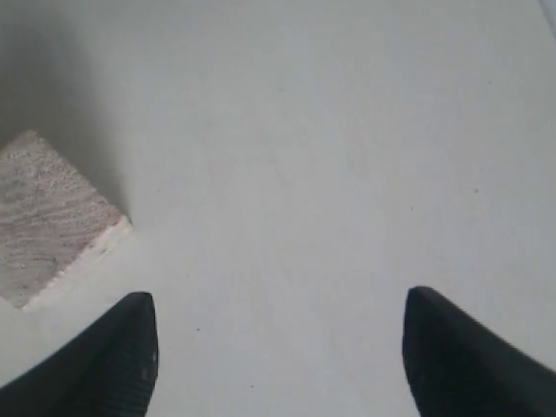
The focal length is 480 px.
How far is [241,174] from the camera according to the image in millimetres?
250

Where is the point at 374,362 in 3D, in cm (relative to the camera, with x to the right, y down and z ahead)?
(5.0, 7.9, 25.2)

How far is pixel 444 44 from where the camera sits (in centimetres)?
29.4

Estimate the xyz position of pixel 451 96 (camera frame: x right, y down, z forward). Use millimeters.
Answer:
(105, -68, 289)

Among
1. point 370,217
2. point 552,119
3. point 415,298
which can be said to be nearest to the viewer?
point 415,298

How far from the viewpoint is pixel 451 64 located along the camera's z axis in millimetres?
292

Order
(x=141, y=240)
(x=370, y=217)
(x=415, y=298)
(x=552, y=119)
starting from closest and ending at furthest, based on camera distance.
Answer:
(x=415, y=298) < (x=141, y=240) < (x=370, y=217) < (x=552, y=119)

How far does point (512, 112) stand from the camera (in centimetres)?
29.7

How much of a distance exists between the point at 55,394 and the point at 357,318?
19.6 cm

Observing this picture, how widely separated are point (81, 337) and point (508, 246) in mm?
255

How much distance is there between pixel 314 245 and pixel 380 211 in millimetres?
43

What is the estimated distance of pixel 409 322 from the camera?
116 millimetres

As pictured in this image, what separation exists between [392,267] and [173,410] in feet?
0.43

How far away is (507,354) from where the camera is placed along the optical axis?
0.09m

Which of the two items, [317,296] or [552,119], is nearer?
[317,296]

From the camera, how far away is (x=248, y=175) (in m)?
0.25

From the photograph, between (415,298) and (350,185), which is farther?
(350,185)

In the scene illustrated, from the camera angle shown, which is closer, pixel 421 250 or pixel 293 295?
pixel 293 295

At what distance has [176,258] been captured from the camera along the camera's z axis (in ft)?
0.77

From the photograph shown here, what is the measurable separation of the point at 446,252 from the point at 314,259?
78 mm

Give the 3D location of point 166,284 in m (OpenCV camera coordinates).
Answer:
(-0.054, 0.037, 0.232)

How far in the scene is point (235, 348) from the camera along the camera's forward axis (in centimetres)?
23.5

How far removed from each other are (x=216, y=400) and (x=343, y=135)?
0.497 ft
